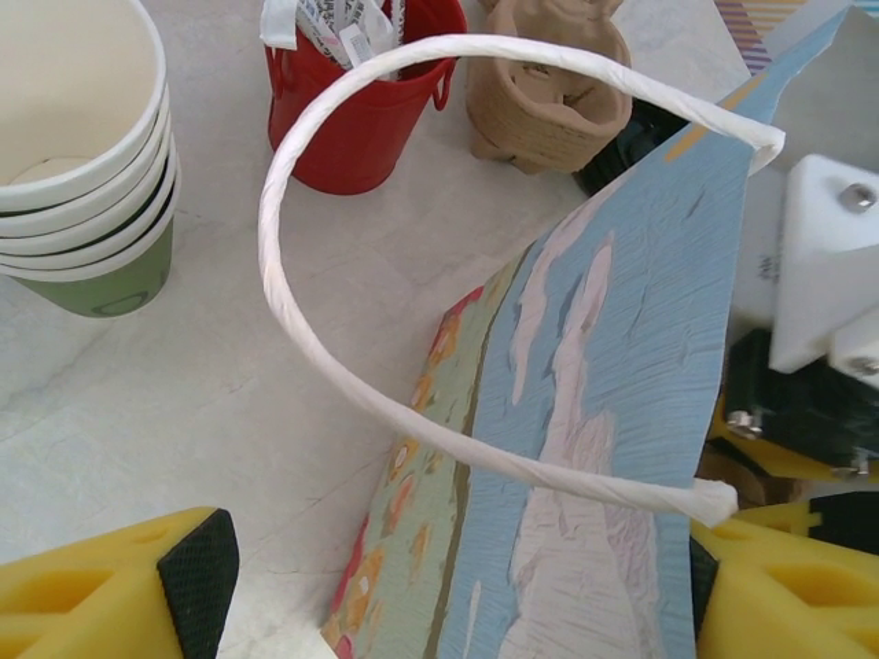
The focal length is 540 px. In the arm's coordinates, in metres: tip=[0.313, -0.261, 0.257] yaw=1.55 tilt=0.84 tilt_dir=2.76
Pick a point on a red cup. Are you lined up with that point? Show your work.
Red cup: pixel (355, 150)
Going straight down, the gripper lands at: (279, 518)
Gap right in the picture ≈ 0.020 m
Gap up in the picture ≈ 0.207 m
Picture right, in the arm's axes = (cos(yaw), sin(yaw)) = (cos(1.55), sin(1.55)) = (0.021, 1.000)
Picture up, in the arm's axes = (-sin(yaw), cos(yaw)) = (-1.000, 0.021)
Move = gap right × picture right + gap up × picture up = 0.020 × (0.021, 1.000) + 0.207 × (-1.000, 0.021) = (-0.207, 0.024) m
New position = tip + move = (0.313, -0.261) + (-0.207, 0.024) = (0.106, -0.237) m
Distance to move = √((-0.207)² + 0.024²) = 0.208 m
Lined up (within 0.02 m)? 0.208 ≥ 0.02, so no
